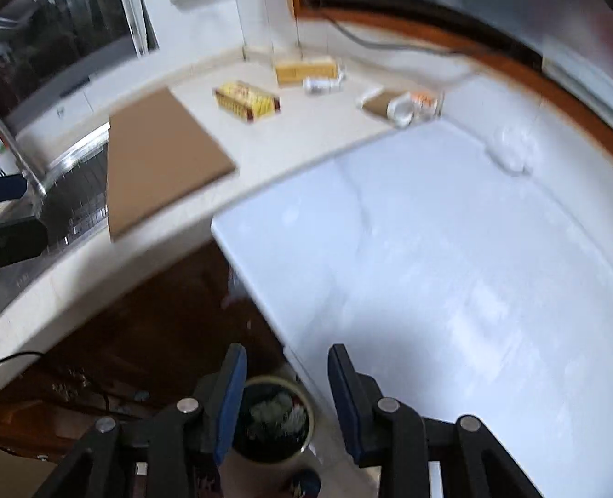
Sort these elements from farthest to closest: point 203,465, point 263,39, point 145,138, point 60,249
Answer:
point 263,39
point 145,138
point 60,249
point 203,465

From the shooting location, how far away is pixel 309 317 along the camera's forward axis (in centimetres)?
21.8

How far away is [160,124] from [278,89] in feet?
0.773

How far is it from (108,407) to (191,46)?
87.9cm

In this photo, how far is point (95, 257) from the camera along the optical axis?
0.260m

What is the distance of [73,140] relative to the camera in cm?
50.5

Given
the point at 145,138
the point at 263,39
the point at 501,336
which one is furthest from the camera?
the point at 263,39

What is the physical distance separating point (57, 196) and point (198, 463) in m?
0.678

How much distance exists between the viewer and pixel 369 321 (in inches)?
8.43

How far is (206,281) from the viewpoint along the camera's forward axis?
35.7 cm

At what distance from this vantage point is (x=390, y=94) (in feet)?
1.284

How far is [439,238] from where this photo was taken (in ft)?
0.855

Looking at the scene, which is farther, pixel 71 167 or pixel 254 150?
pixel 71 167

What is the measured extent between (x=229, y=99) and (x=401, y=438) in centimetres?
50.0

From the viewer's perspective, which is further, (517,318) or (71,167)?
(71,167)

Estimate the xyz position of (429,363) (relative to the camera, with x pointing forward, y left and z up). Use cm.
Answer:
(19.1, -9.7, -8.5)

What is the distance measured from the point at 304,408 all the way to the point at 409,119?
746 mm

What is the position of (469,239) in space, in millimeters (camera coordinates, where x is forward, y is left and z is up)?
(260, -170, 14)

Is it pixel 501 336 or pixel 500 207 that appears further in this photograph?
pixel 500 207

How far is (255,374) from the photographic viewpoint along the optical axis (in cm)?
79.1

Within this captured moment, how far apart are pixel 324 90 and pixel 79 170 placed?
1.797 ft

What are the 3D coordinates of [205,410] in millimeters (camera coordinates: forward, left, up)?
(68, 29, -47)

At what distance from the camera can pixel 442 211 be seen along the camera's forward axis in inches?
11.10
